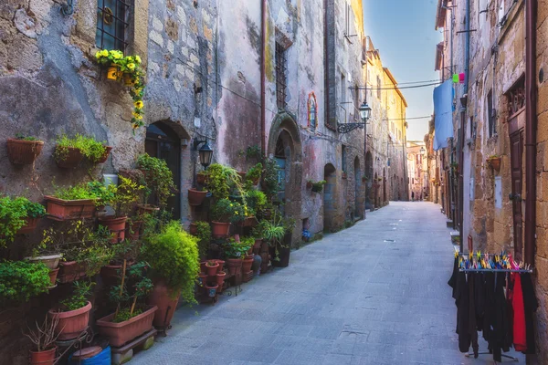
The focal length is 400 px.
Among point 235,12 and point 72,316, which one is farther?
point 235,12

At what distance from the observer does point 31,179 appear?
3551 mm

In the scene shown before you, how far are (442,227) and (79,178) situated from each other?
14.3 m

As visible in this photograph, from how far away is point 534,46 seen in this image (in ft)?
12.1

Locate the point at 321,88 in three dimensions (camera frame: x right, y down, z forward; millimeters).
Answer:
(1583, -3091, 13352)

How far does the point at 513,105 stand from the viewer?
4883mm

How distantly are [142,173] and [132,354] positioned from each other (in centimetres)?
197

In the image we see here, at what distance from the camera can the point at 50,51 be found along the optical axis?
12.3ft

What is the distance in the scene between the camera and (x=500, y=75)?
539 cm

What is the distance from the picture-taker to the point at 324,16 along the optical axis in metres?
13.9

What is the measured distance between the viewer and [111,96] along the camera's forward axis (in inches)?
179

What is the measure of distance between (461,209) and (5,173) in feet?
31.9

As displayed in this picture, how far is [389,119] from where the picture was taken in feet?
103

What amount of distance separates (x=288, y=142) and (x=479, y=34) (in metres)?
5.03

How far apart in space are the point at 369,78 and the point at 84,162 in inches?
812

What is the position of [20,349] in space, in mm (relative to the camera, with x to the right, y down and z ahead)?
(-2155, 1425, 3439)

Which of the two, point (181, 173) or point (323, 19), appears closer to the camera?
point (181, 173)

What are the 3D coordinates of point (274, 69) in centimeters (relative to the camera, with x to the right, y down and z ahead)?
(1, -268, 959)

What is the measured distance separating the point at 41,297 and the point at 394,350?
3.48m

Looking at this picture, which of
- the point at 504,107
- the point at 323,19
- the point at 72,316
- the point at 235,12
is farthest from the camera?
the point at 323,19

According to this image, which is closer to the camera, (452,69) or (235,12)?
(235,12)

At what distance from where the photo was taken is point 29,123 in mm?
3547

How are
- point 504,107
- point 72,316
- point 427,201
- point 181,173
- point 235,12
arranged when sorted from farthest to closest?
point 427,201
point 235,12
point 181,173
point 504,107
point 72,316
